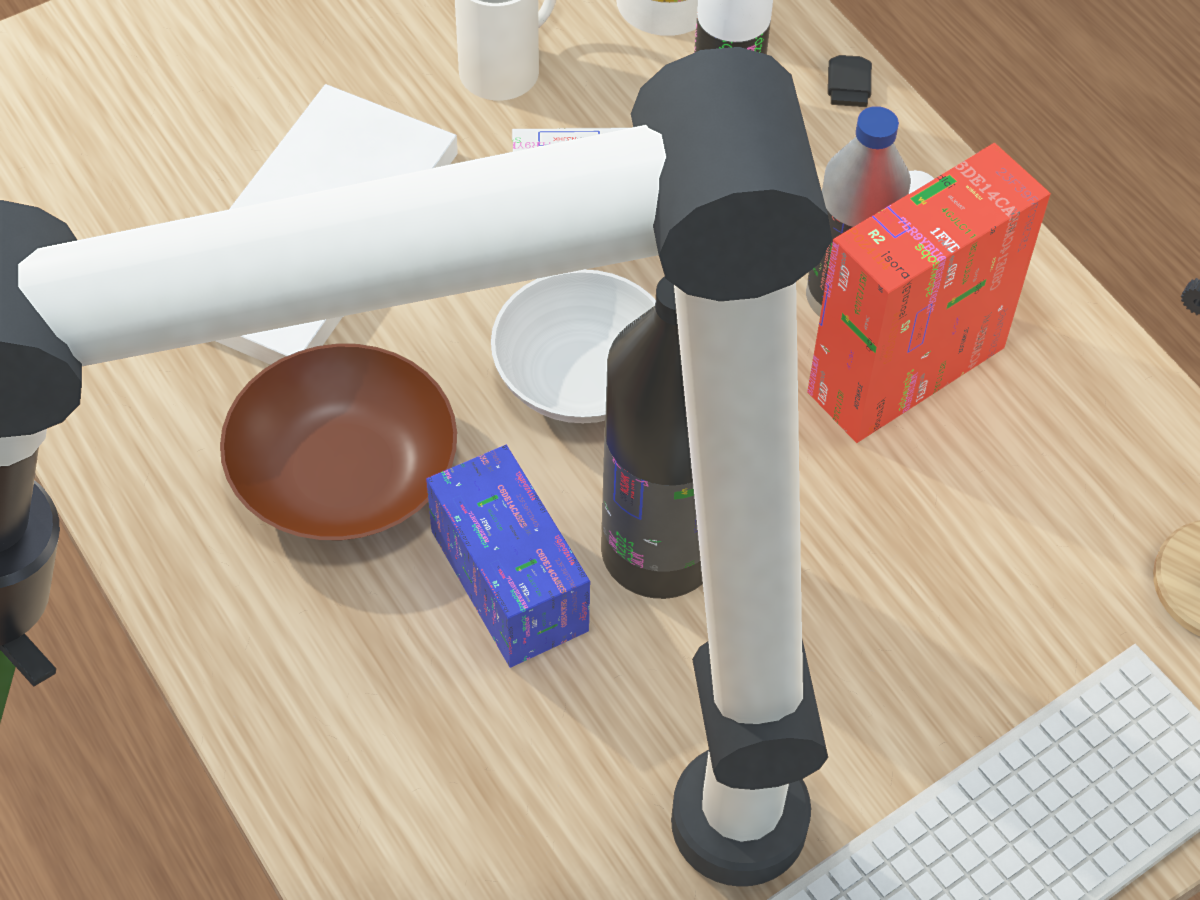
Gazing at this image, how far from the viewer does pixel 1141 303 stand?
2.850 meters

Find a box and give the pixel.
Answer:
[509,555]

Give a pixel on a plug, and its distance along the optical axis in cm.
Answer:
[849,80], 182.4 cm

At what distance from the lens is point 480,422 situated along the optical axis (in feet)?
5.372

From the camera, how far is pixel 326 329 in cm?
166.9

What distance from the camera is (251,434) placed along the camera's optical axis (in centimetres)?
160.3

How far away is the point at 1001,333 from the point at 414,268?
871mm

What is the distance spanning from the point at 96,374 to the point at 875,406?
1.980 ft

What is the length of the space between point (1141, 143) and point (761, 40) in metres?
1.441

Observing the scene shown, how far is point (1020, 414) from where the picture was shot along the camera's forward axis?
165.0cm

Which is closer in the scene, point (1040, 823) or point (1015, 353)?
point (1040, 823)

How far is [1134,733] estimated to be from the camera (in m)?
1.482

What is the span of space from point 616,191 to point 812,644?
733 mm

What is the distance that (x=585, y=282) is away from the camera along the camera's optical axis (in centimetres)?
167.0

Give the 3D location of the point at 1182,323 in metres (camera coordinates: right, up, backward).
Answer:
(0.777, 0.169, -2.832)

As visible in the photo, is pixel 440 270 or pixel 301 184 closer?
pixel 440 270

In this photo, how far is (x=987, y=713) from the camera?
1508mm

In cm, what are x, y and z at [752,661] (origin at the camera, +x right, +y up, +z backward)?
(8.6, -11.9, -119.6)
